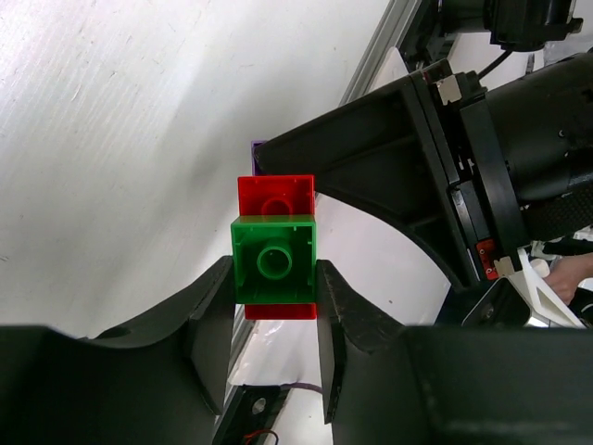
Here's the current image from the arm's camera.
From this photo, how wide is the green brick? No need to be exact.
3 cm
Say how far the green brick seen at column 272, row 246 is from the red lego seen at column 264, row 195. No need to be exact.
3 cm
